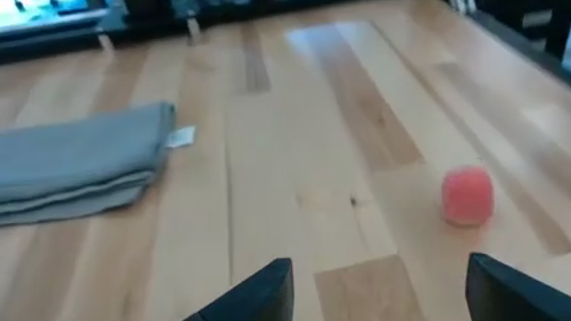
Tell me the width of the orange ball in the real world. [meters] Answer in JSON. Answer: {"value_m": 0.026}
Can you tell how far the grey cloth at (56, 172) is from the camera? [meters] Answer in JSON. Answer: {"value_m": 0.304}
